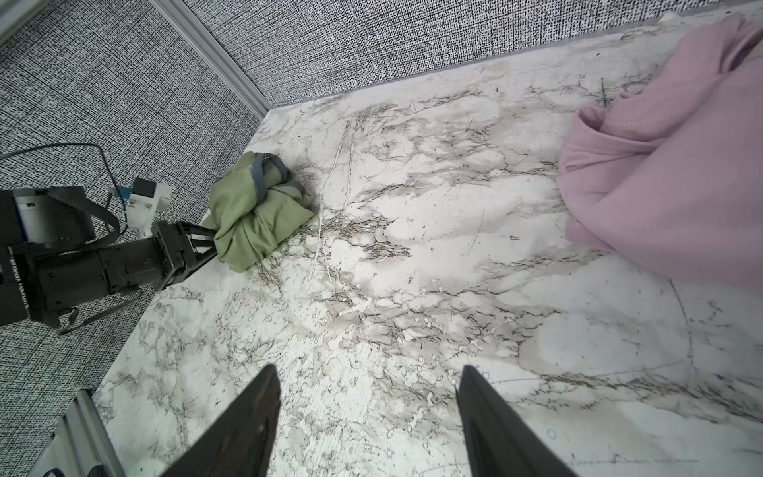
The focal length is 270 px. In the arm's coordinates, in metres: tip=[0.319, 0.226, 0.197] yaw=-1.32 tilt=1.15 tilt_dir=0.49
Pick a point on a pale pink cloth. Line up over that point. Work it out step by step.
Pale pink cloth: pixel (661, 186)
Where the gripper would land: (469, 410)
Error right in the image ≈ 0.163 m
Error up in the image ≈ 0.110 m
Image right, in the arm's axes = (cos(yaw), sin(yaw)) = (cos(-1.32), sin(-1.32)) = (0.248, -0.969)
Image up, in the arm's axes = (-sin(yaw), cos(yaw)) = (0.969, 0.248)
Move = error right × image right + error up × image up = 0.163 × (0.248, -0.969) + 0.110 × (0.969, 0.248) = (0.147, -0.131) m
New position = tip + move = (0.319, 0.226) + (0.147, -0.131) = (0.466, 0.095) m
Length of the move = √(0.147² + (-0.131)²) = 0.197 m
Lined up before moving (within 0.02 m)? 0.197 ≥ 0.02, so no
